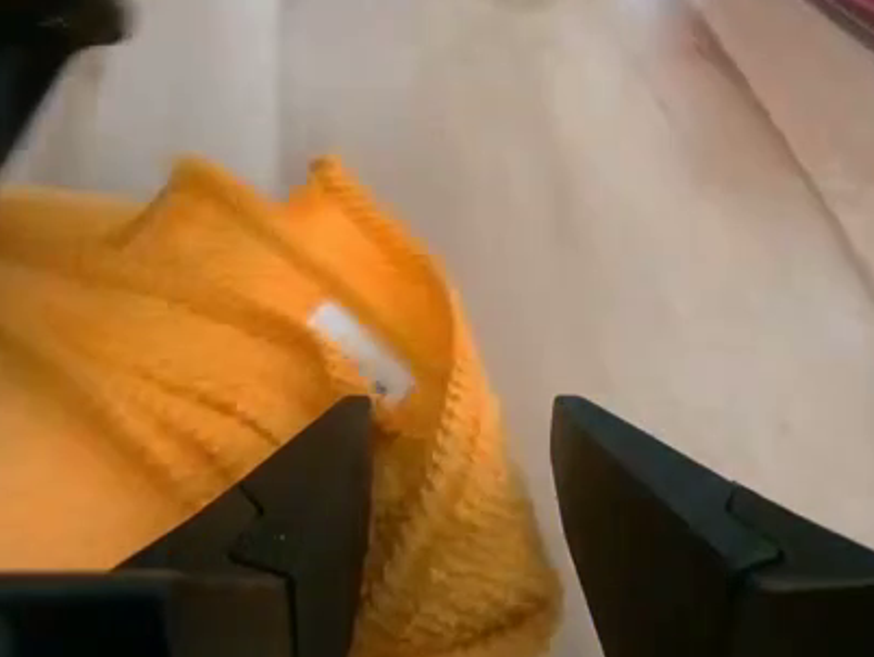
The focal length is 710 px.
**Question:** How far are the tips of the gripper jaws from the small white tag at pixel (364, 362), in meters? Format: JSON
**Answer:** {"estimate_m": 0.022}

